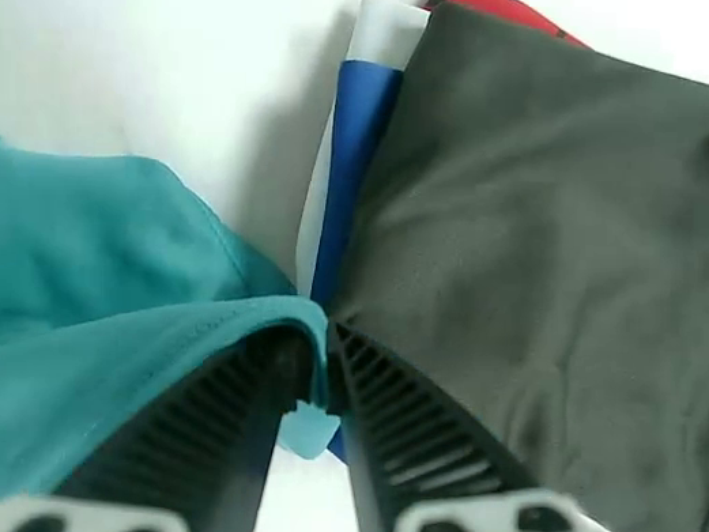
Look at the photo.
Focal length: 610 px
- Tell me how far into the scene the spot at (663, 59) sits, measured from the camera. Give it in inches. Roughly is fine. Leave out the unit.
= 11
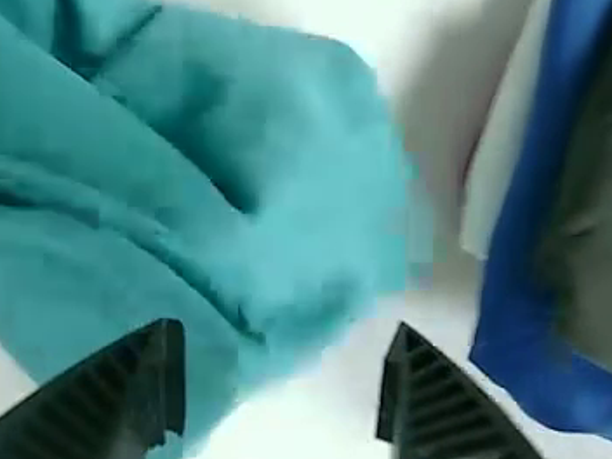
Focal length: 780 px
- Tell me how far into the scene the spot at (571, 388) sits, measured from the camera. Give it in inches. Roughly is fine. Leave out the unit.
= 9
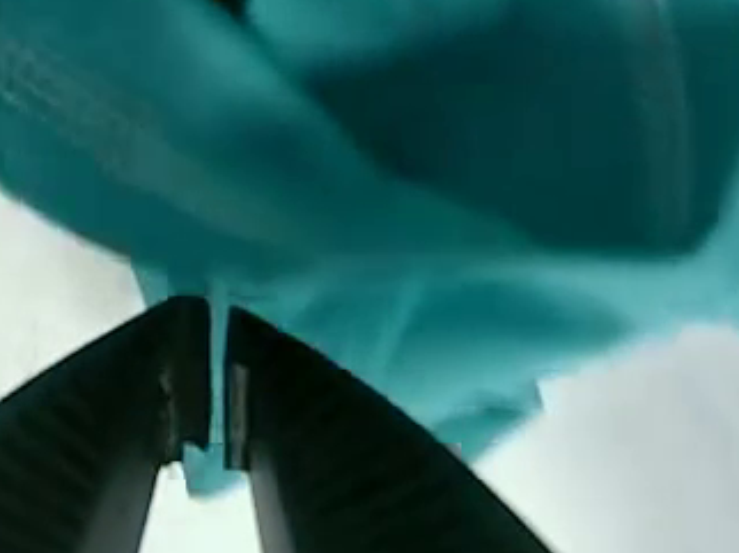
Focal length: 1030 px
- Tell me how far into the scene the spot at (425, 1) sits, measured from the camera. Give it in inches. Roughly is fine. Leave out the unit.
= 5
